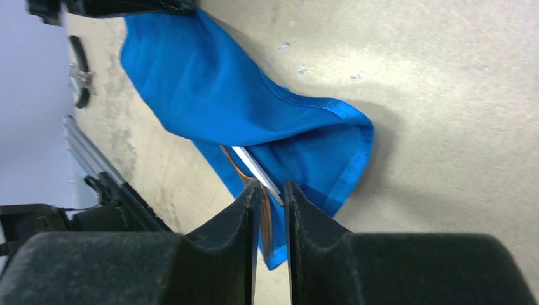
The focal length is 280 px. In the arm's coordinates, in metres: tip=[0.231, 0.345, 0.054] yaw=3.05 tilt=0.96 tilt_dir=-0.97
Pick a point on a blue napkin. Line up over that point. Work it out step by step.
Blue napkin: pixel (214, 100)
Going straight down, the gripper lands at: (306, 173)
Gap right in the image ≈ -0.065 m
Gap up in the image ≈ 0.044 m
Image right, in the arm's axes = (cos(yaw), sin(yaw)) = (cos(3.05), sin(3.05)) = (-0.996, 0.091)
Image up, in the arm's axes = (-sin(yaw), cos(yaw)) = (-0.091, -0.996)
Move = gap right × image right + gap up × image up = -0.065 × (-0.996, 0.091) + 0.044 × (-0.091, -0.996) = (0.061, -0.050) m
Target = tip + move = (0.231, 0.345) + (0.061, -0.050) = (0.292, 0.295) m
Length of the move = √(0.061² + (-0.050)²) = 0.079 m
Already lined up (within 0.02 m)? 0.079 ≥ 0.02, so no
